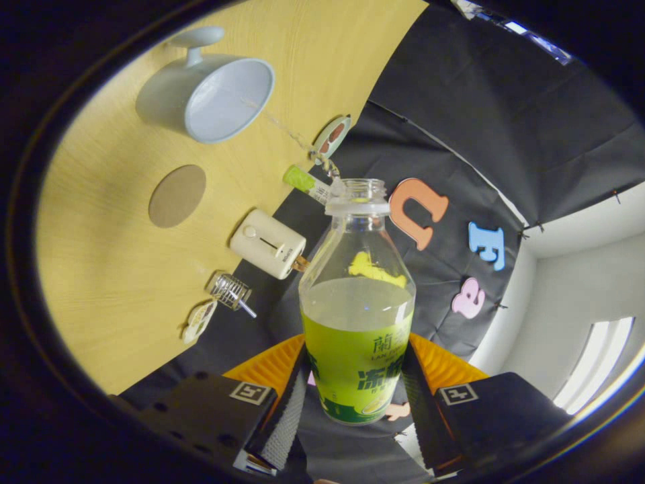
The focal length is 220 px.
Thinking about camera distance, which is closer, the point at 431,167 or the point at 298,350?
the point at 298,350

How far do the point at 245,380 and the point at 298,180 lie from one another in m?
0.58

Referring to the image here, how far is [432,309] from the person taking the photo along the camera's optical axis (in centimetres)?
89.2

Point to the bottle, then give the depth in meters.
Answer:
(357, 302), 0.091 meters

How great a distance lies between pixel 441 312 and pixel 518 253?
35.06 inches

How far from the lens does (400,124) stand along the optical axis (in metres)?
0.92

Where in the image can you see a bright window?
(594, 363)

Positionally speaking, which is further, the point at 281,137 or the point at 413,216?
the point at 413,216

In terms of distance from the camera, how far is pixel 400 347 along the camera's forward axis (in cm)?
9.6

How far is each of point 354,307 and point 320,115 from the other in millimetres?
690

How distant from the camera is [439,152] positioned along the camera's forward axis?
949 millimetres

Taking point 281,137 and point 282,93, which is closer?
point 282,93

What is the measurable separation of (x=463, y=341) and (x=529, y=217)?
108.5 centimetres

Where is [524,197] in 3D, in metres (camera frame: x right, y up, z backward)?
(1.251, 0.347, -0.886)

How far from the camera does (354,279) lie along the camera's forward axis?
0.310ft

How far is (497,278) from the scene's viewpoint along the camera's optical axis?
98.7 cm

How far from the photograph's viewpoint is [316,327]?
97mm

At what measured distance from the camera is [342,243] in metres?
0.10

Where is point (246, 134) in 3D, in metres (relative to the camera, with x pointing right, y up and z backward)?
(-0.161, 0.240, -0.360)
